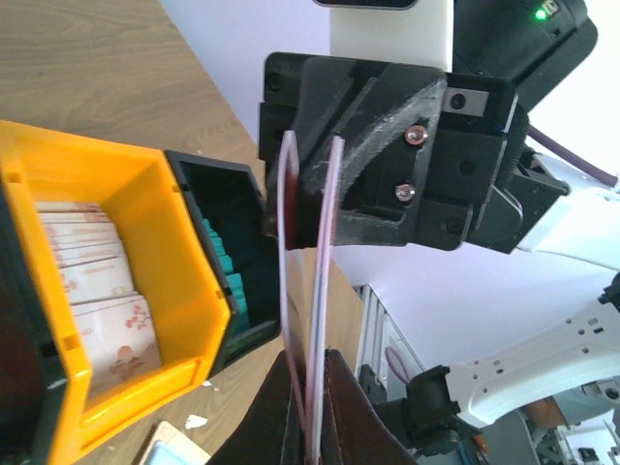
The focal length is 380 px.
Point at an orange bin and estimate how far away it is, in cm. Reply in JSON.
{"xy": [46, 165], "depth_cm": 23.5}
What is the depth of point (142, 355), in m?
0.28
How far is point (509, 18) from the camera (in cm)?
18.2
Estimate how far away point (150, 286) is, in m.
0.30
